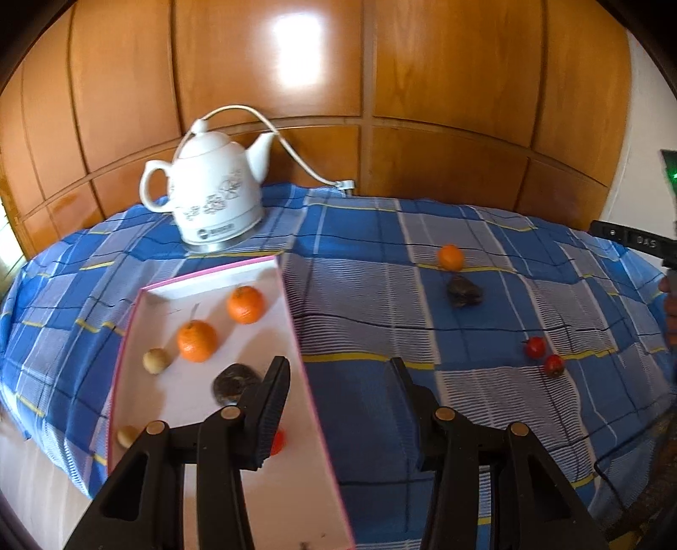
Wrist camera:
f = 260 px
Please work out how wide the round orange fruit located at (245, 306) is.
3.9 centimetres
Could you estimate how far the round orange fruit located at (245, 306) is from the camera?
24.4 centimetres
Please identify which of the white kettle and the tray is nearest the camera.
the tray
